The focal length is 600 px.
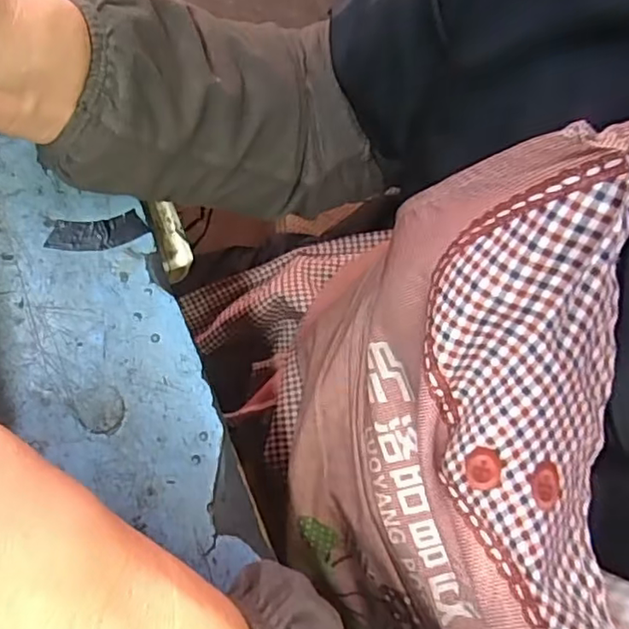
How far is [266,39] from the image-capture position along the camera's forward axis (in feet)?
1.12

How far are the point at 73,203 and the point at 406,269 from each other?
0.18m

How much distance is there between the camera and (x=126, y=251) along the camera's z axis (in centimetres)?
31.5

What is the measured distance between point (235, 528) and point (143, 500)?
4.8 cm

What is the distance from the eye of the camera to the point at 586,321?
0.23m

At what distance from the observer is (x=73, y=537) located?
0.17 meters

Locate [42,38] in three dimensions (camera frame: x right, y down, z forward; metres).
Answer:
(-0.114, -0.116, 0.226)

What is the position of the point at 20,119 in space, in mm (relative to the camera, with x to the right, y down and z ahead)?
(-136, -90, 248)

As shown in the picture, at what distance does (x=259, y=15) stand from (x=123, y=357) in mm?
1206

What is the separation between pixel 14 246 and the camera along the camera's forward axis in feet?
0.99

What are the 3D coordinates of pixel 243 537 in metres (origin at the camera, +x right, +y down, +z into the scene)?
(-0.039, 0.111, 0.306)

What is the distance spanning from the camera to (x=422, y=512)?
1.116 feet

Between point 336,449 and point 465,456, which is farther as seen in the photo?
point 336,449

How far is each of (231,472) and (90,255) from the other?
0.14 m

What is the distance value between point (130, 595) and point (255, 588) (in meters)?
0.07

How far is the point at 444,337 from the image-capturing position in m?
0.27

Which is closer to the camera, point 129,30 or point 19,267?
point 129,30

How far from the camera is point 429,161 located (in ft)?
1.00

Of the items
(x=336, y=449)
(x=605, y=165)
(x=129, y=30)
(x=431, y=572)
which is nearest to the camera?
(x=605, y=165)

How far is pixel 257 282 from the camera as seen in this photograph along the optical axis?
585 millimetres

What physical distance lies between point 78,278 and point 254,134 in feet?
0.41

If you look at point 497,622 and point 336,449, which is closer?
point 497,622

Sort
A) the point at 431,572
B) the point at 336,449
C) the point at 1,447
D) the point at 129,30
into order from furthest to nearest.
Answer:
the point at 336,449, the point at 431,572, the point at 129,30, the point at 1,447
